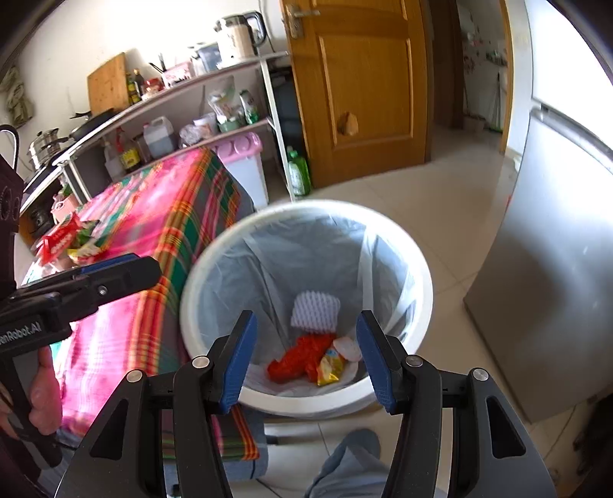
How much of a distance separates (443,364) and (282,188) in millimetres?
1114

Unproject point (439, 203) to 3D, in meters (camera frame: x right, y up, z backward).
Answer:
(0.681, 0.277, -1.033)

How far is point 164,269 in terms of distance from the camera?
198 mm

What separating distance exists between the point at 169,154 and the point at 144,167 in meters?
0.171

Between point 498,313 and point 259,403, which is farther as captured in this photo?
point 498,313

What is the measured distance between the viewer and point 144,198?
0.326 m

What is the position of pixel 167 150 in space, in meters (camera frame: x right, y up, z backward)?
(-0.742, 0.582, -1.021)

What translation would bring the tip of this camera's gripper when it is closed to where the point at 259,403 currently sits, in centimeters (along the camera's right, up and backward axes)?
(-3.3, -6.4, -1.0)

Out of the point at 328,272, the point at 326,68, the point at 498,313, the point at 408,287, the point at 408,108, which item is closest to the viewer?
the point at 408,287

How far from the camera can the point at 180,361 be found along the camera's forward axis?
167 millimetres

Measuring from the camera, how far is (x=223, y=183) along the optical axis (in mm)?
491

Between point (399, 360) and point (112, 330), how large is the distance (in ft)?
0.697

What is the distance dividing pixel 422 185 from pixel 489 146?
139.3cm

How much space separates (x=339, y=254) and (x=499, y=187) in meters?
1.522

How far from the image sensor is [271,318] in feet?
1.184

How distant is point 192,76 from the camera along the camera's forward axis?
2.429ft

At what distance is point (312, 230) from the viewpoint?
309 millimetres

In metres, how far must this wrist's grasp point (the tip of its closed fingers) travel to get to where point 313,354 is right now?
0.208

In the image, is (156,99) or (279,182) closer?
(156,99)

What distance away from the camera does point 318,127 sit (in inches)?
39.37

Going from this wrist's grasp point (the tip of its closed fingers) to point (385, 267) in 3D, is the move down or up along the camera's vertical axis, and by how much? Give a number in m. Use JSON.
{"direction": "up", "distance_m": 0.025}

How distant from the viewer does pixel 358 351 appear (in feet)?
1.051

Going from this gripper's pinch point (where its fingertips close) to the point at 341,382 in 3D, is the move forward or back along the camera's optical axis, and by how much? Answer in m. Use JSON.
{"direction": "forward", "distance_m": 0.106}

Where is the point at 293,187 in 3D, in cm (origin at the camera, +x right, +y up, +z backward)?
(-5.9, 35.1, -114.6)

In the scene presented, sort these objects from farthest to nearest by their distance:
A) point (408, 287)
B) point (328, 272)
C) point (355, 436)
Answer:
point (355, 436) → point (328, 272) → point (408, 287)

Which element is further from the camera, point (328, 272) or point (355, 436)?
point (355, 436)

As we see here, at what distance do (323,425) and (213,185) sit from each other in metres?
0.599
